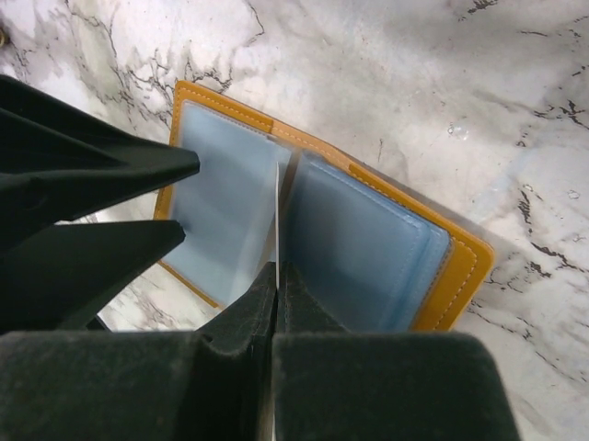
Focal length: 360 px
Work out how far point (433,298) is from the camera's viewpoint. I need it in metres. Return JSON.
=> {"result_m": 0.134}
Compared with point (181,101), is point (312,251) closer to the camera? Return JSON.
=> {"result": true}
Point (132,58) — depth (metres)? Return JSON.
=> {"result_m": 0.200}
